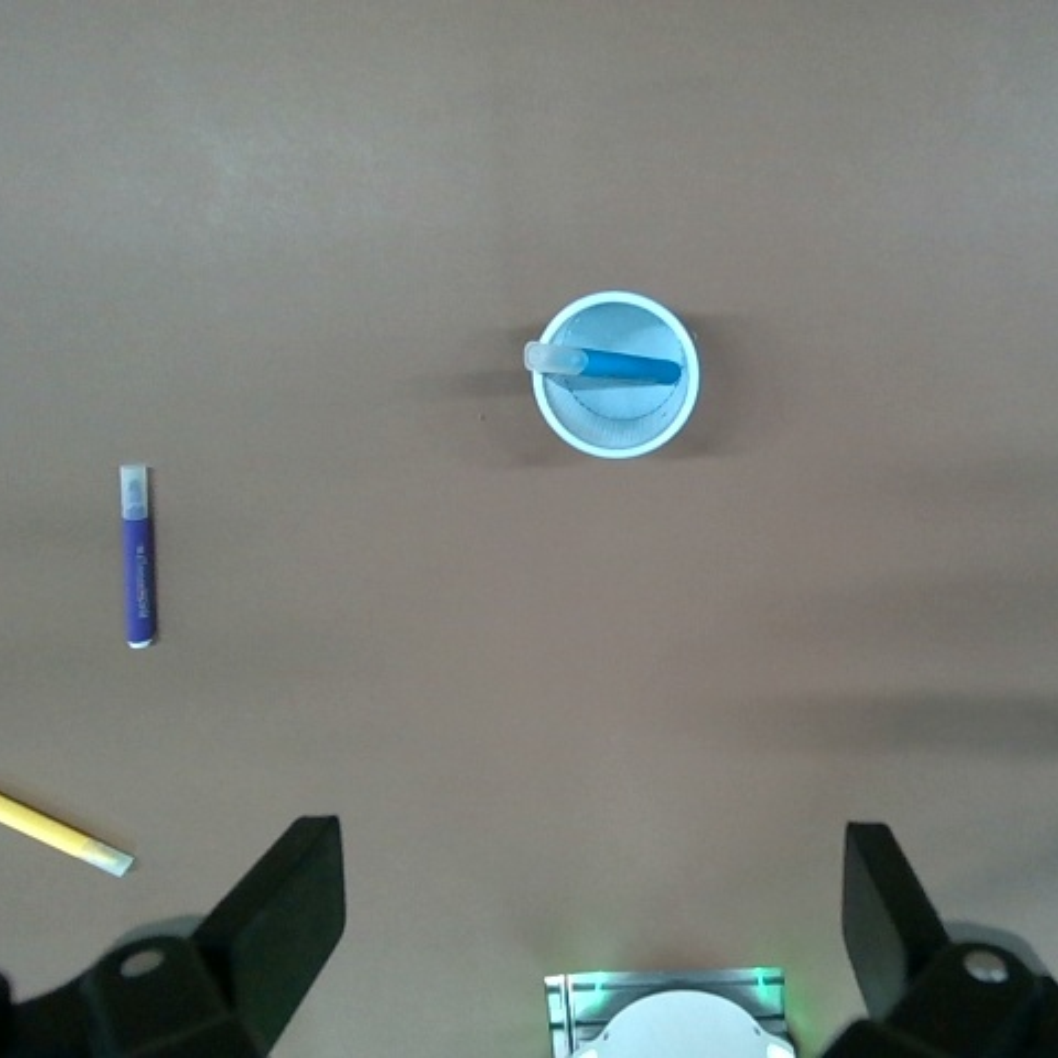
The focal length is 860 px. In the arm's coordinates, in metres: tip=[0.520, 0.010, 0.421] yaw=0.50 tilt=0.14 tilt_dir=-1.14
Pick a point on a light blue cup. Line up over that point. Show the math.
Light blue cup: pixel (620, 426)
Spot straight below the gripper: (641, 459)
Offset right in the picture ≈ -0.013 m
Offset up in the picture ≈ 0.025 m
Picture right, in the arm's axes = (cos(yaw), sin(yaw)) = (cos(0.50), sin(0.50)) = (0.878, 0.479)
Picture up, in the arm's axes = (-sin(yaw), cos(yaw)) = (-0.479, 0.878)
Move = offset right · picture right + offset up · picture up = -0.013 · (0.878, 0.479) + 0.025 · (-0.479, 0.878) = (-0.023, 0.016) m
New position = tip + move = (0.520, 0.010) + (-0.023, 0.016) = (0.497, 0.026) m
Distance to move = √((-0.023)² + 0.016²) = 0.028 m
Lined up to begin with (within 0.02 m)? 0.028 ≥ 0.02, so no
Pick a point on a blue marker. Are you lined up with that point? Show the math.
Blue marker: pixel (613, 366)
Spot straight below the gripper: (641, 459)
Offset right in the picture ≈ -0.013 m
Offset up in the picture ≈ 0.065 m
Picture right, in the arm's axes = (cos(yaw), sin(yaw)) = (cos(0.50), sin(0.50)) = (0.878, 0.479)
Picture up, in the arm's axes = (-sin(yaw), cos(yaw)) = (-0.479, 0.878)
Move = offset right · picture right + offset up · picture up = -0.013 · (0.878, 0.479) + 0.065 · (-0.479, 0.878) = (-0.043, 0.051) m
New position = tip + move = (0.520, 0.010) + (-0.043, 0.051) = (0.477, 0.061) m
Distance to move = √((-0.043)² + 0.051²) = 0.067 m
Lined up (within 0.02 m)? 0.067 ≥ 0.02, so no
